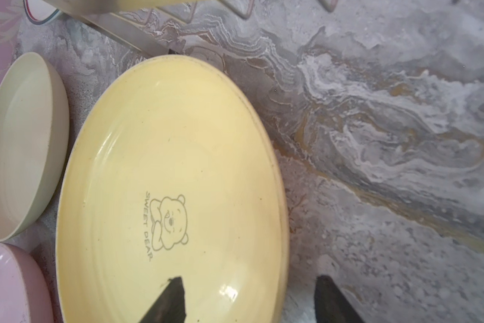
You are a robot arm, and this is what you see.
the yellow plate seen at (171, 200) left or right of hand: left
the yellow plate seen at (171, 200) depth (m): 0.17
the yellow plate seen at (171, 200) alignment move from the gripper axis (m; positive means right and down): [-0.05, 0.02]
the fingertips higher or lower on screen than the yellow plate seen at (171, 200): lower
